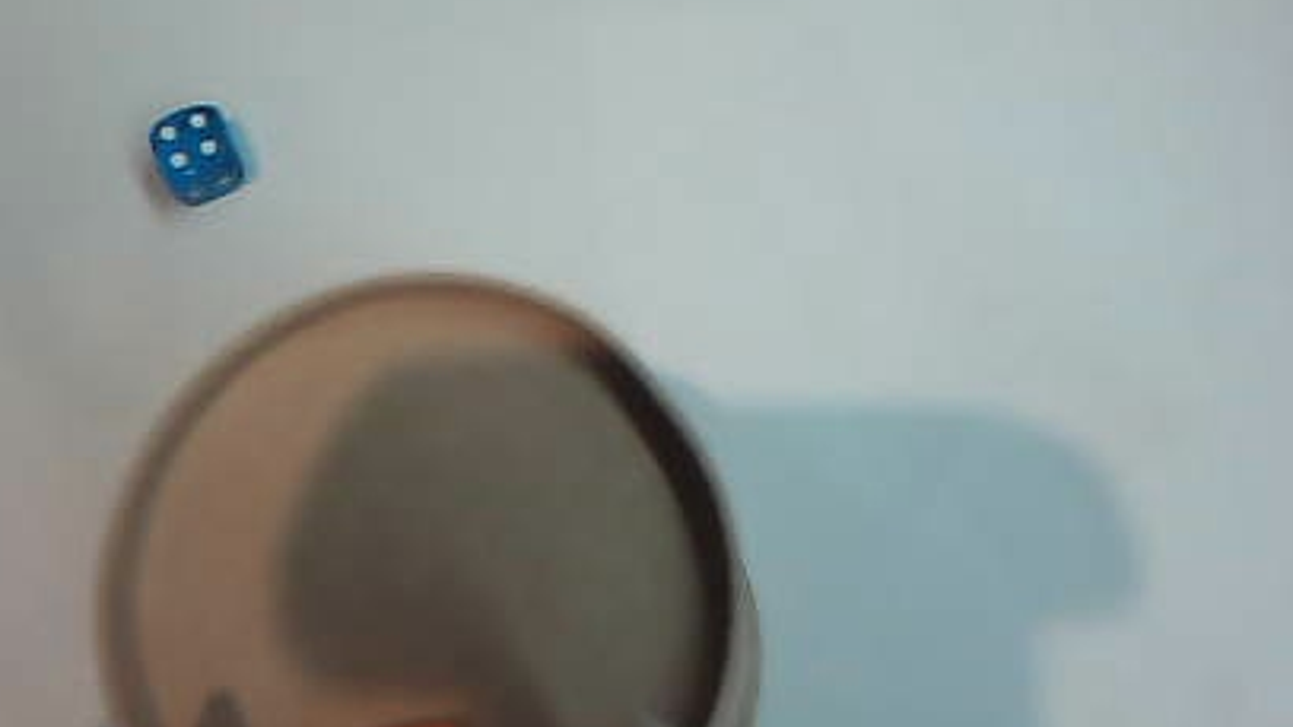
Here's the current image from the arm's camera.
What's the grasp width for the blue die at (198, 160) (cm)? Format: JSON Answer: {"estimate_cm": 1.2}
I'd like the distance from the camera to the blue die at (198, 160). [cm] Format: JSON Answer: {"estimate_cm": 22.1}
